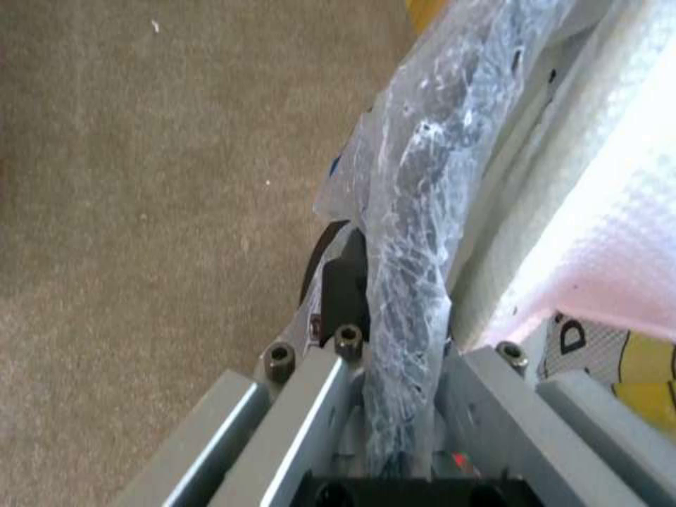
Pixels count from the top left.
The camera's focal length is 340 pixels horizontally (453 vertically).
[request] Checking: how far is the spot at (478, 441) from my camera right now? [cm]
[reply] 8.6 cm
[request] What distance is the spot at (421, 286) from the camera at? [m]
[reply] 0.094 m
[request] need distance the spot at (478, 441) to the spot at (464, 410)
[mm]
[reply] 6 mm
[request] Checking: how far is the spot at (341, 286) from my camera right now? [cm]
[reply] 11.9 cm
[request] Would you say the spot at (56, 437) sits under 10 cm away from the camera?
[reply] no
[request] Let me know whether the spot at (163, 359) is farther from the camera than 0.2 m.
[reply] yes
